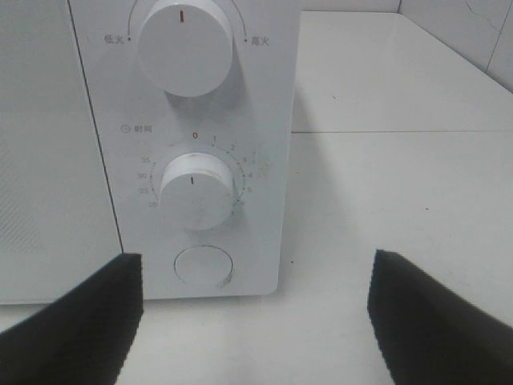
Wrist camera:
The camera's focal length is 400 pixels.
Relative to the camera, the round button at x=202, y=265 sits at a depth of 0.249 m.
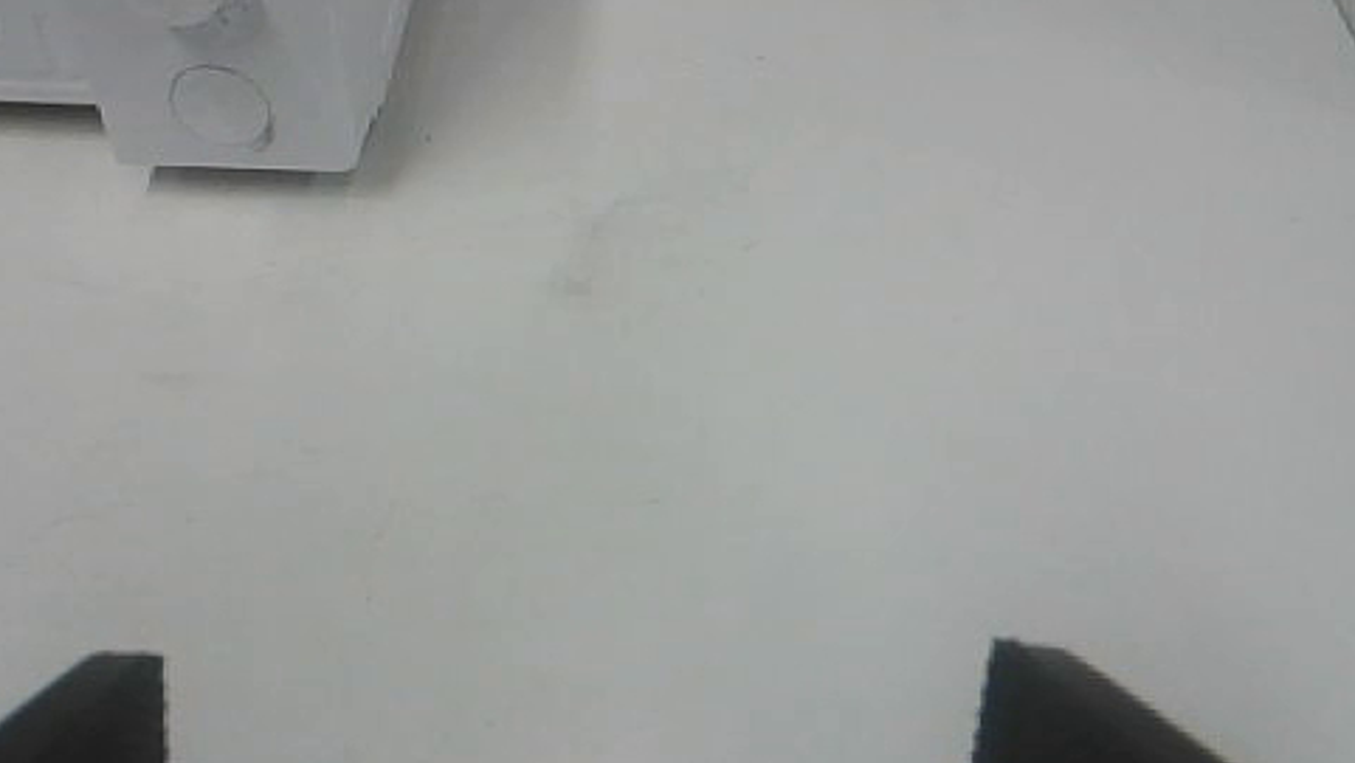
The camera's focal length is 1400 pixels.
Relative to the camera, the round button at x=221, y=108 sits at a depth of 0.511 m.
